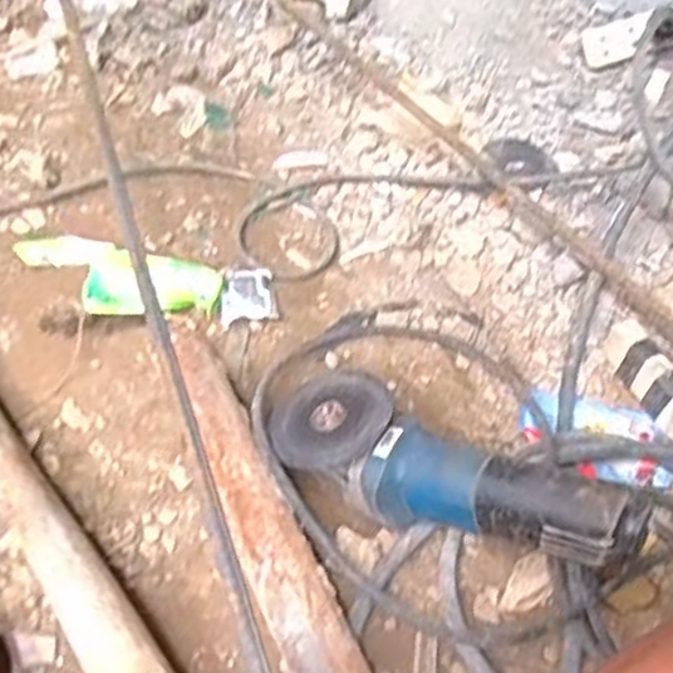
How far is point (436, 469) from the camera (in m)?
0.565
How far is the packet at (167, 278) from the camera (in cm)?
75.8
